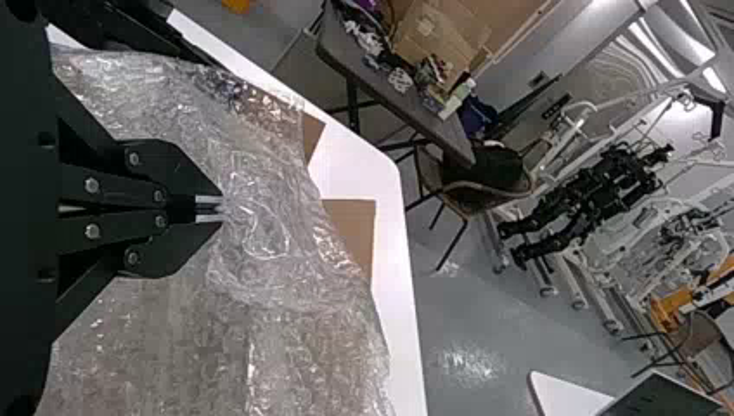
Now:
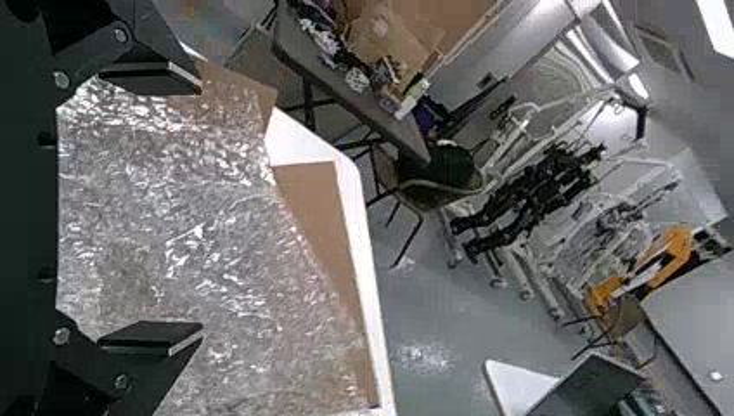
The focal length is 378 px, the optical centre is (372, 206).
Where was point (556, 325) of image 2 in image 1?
[613, 339]
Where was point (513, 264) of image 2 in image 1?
[565, 272]
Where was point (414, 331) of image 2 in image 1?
[457, 338]
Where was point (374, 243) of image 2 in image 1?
[416, 247]
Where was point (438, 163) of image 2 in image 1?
[484, 165]
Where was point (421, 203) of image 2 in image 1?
[466, 206]
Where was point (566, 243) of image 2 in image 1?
[626, 251]
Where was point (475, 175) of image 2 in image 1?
[523, 178]
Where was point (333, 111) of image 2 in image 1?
[376, 112]
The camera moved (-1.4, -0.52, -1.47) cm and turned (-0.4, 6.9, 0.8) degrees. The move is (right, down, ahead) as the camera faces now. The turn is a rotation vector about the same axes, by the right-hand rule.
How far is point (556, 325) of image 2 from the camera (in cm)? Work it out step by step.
In image 1: (613, 339)
Lens distortion: small
Without the rotation = (613, 339) rotated by (0.4, -6.9, -0.8) degrees = (554, 325)
Shift in x = 554 - 556 = -2 px, too small to triangulate
Depth ~ 389.4 cm
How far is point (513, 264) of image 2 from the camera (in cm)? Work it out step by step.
In image 1: (565, 272)
Lens distortion: small
Without the rotation = (565, 272) rotated by (0.4, -6.9, -0.8) degrees = (511, 264)
Shift in x = 511 - 513 = -2 px, too small to triangulate
Depth ~ 387.3 cm
